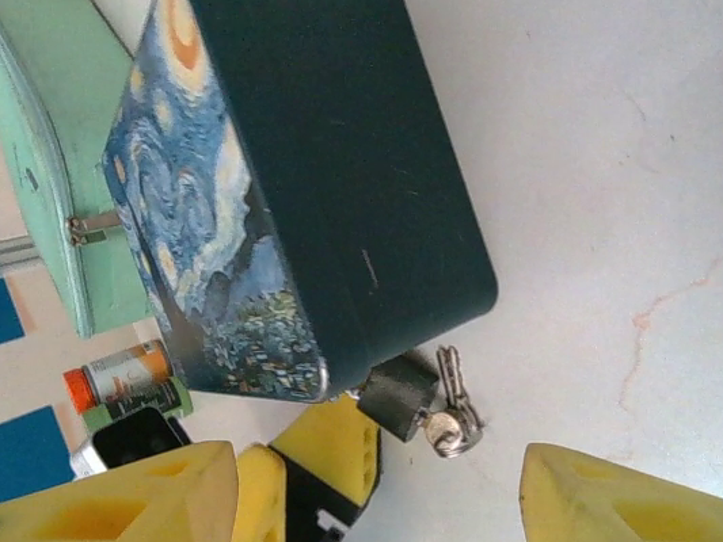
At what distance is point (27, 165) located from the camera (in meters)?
0.42

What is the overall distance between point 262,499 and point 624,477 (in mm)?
140

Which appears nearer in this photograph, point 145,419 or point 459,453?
point 459,453

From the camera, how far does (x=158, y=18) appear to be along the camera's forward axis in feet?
0.52

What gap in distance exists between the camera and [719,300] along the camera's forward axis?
12.6cm

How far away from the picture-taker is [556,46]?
0.464 ft

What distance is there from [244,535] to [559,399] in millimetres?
115

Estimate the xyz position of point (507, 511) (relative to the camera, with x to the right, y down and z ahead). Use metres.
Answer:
(0.060, 0.098, 0.213)

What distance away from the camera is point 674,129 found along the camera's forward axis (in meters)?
0.12

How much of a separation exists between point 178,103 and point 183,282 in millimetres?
83

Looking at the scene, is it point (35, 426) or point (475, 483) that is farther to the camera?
point (35, 426)

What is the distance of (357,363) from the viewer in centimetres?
14.9

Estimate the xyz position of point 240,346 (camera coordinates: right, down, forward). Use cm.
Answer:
(-4.3, 2.7, 18.9)

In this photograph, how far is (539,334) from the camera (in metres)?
0.17

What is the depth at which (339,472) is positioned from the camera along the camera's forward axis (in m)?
0.26

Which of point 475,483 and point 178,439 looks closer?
point 475,483

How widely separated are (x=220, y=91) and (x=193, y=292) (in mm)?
98

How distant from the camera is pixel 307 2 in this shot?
0.16 m

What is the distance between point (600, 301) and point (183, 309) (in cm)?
17.1

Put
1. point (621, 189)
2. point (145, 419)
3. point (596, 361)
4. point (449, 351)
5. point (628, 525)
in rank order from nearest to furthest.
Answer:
point (628, 525) → point (621, 189) → point (596, 361) → point (449, 351) → point (145, 419)

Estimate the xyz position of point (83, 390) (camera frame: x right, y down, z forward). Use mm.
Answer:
(-306, 132, 585)

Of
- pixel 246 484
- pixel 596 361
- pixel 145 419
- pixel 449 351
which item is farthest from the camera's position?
pixel 145 419

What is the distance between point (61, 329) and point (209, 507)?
810mm
